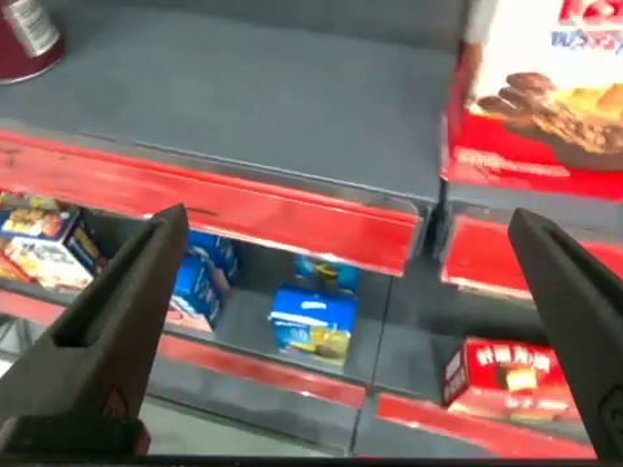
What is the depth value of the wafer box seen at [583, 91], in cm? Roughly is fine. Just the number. 17
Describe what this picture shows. A two-fingered gripper is facing dark store shelves with red front strips, which hold a few colourful packaged goods and have a lot of empty space.
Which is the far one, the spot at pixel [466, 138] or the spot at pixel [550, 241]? spot at pixel [466, 138]
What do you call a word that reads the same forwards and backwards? A palindrome
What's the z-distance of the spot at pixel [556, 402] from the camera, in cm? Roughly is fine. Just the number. 46
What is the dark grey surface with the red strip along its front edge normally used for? Holding goods on display
